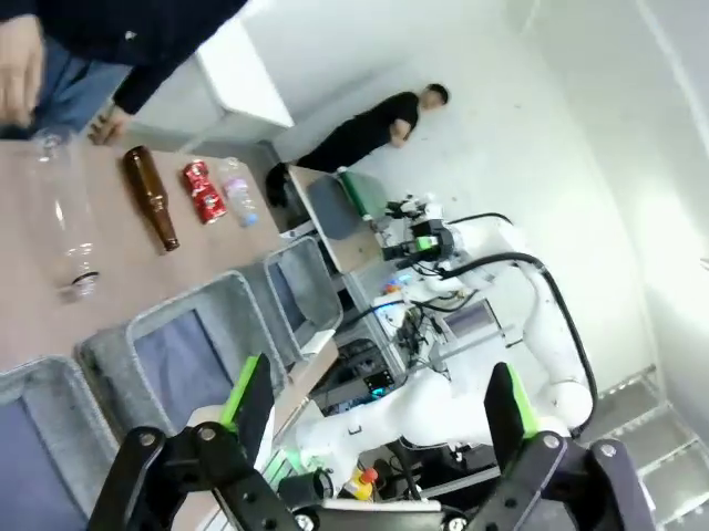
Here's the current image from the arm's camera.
Input: Tell me which of point (79, 397) and point (630, 389) sits nearer to the lens.
Output: point (79, 397)
Input: Camera-to-point (552, 196) range? I need it in m.
Output: 2.99 meters
Input: What's the range from the camera to point (584, 148)? I need it in m.
Output: 2.84 meters
Input: Estimate the distance between the camera and point (510, 85). I need it in m.
Output: 2.90 meters
Input: Report the depth value at point (638, 404). I need it in m.
Output: 2.77 meters
